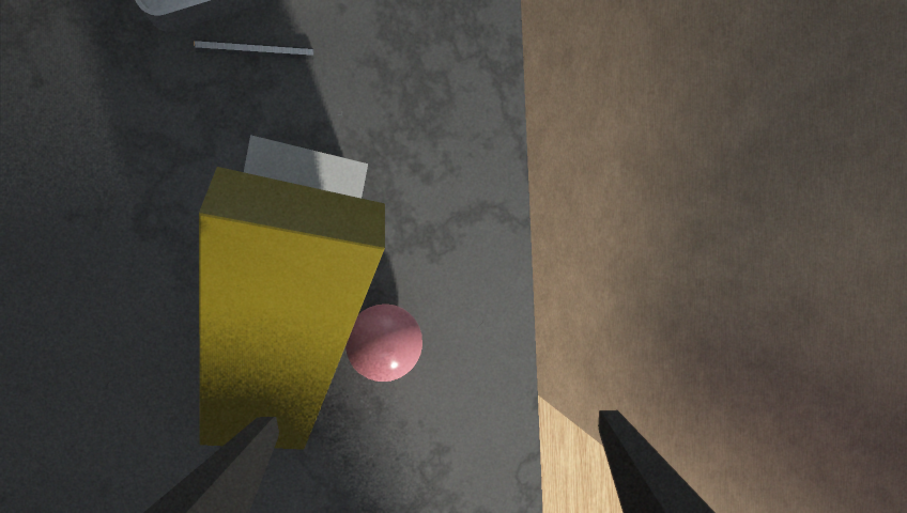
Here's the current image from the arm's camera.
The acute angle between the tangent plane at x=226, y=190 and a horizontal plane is 47 deg.
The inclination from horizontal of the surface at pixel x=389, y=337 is 23 deg.
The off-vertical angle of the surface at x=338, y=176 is 90 deg.
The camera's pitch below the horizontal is 71 deg.
